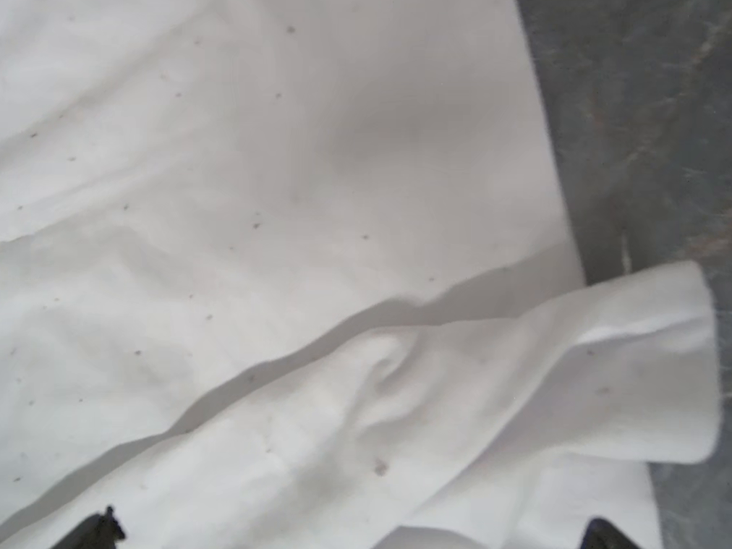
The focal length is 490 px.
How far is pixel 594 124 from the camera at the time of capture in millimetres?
170

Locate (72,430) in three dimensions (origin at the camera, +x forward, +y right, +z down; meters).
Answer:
(0.212, -0.130, 0.064)

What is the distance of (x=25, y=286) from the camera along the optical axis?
215mm

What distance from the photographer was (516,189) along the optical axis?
0.575 ft

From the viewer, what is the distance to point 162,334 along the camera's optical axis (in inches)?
7.97

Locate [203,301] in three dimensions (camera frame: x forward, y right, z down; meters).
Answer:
(0.198, -0.067, 0.010)

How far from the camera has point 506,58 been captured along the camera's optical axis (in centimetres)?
17.5

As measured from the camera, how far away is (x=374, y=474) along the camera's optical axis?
169mm

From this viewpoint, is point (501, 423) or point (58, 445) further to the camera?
point (58, 445)

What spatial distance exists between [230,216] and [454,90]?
0.098 metres

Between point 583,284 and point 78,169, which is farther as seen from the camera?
point 78,169

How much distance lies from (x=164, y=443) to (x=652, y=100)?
22.2 cm

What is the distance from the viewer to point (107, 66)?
205 millimetres

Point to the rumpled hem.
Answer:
(623, 368)

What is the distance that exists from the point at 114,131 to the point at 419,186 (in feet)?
0.436

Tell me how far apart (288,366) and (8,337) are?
13.5 centimetres

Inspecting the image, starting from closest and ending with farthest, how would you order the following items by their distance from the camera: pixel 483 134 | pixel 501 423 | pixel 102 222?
pixel 501 423 → pixel 483 134 → pixel 102 222

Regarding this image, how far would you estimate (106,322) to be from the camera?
0.207m
